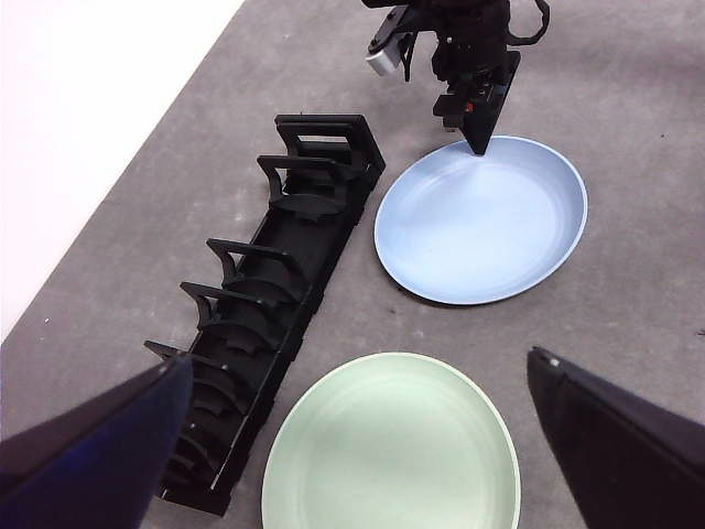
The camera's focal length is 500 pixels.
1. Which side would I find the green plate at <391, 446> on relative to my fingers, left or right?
Right, judging by the image.
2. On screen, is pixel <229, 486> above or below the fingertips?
Pixel <229, 486> appears below the fingertips in the photo.
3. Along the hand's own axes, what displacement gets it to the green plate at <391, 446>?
The gripper should go 25 millimetres right, 208 millimetres down and 214 millimetres forward.
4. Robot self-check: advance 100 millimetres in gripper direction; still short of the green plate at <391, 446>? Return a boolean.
True
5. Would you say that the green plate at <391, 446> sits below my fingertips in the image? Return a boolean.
True.
